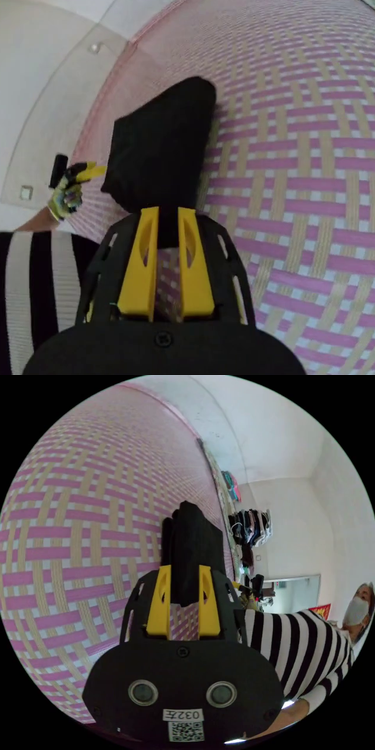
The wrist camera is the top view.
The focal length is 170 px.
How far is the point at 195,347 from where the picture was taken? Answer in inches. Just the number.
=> 1.4
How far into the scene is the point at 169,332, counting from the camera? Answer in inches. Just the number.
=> 1.6
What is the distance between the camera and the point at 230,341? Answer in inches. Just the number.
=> 1.5
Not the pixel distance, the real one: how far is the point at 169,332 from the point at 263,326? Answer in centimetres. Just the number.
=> 19.0
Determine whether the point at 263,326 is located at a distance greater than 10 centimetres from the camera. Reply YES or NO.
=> YES
